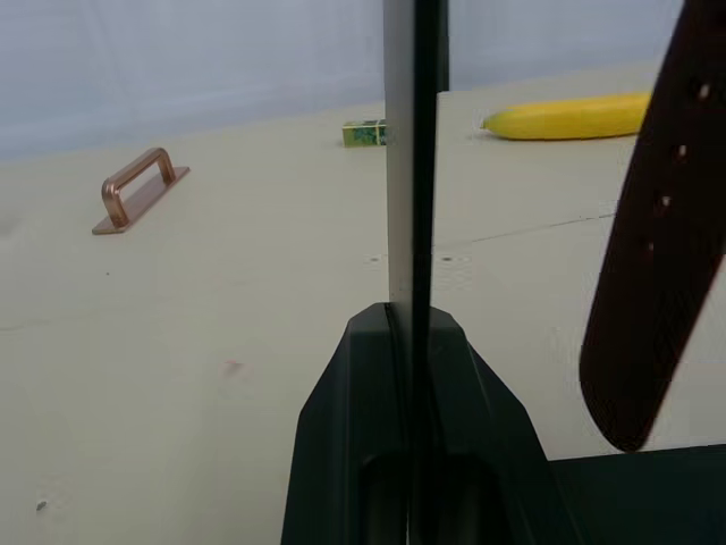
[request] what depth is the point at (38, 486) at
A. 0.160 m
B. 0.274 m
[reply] A
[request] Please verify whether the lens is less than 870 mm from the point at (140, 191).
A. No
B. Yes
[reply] B
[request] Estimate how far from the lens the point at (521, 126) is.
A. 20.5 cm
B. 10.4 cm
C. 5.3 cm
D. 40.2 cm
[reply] D
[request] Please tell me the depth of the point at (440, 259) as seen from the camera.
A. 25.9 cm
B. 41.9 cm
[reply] A
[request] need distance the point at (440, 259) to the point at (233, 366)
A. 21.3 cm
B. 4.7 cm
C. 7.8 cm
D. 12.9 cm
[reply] D
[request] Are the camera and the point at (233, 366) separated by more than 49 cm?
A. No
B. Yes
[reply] A
